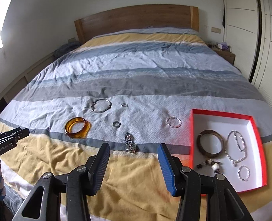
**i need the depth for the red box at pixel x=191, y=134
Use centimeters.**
23.9 cm.

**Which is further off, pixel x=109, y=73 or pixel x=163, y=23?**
Pixel x=163, y=23.

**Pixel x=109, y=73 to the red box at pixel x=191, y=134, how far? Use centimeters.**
49.9 cm.

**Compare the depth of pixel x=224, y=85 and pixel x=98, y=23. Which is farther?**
Pixel x=98, y=23.

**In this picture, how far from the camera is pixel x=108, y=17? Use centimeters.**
134.6 cm.

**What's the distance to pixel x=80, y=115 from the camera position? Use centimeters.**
36.9 cm.

